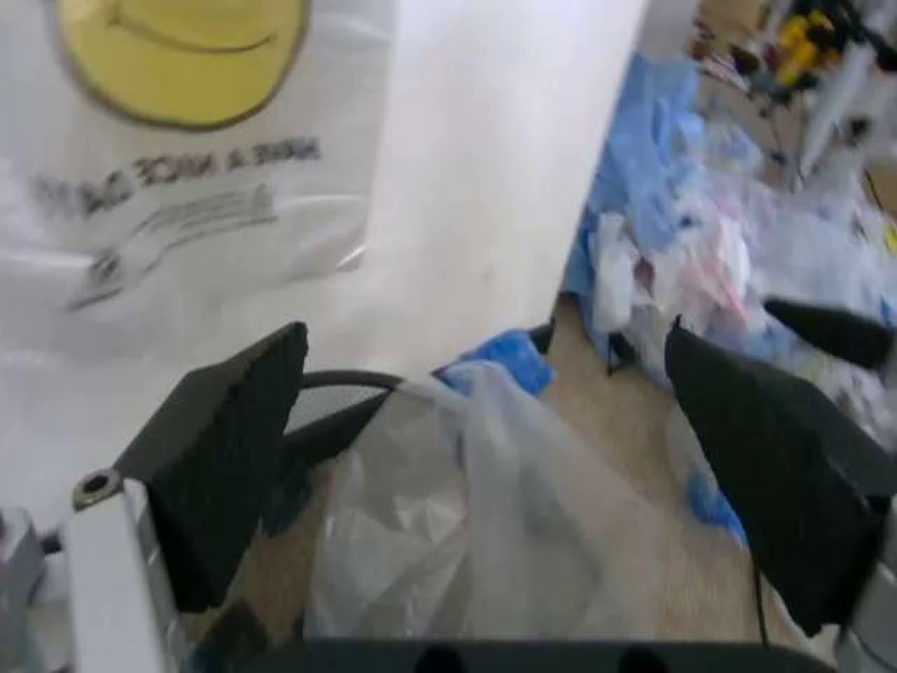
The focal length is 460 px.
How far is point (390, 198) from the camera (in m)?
0.46
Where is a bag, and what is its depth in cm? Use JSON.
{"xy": [188, 140], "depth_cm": 29.5}
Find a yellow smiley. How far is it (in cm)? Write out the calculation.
Location: (191, 63)
Edge pixels: (72, 64), (290, 64)
Apparent size = 290 - 72 = 218 px
Real size ≈ 13.2 cm
Distance = focal length · real size / apparent size = 460 · 13.2 / 218 = 27.9 cm
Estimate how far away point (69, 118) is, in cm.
24.2
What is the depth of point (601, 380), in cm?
79.0
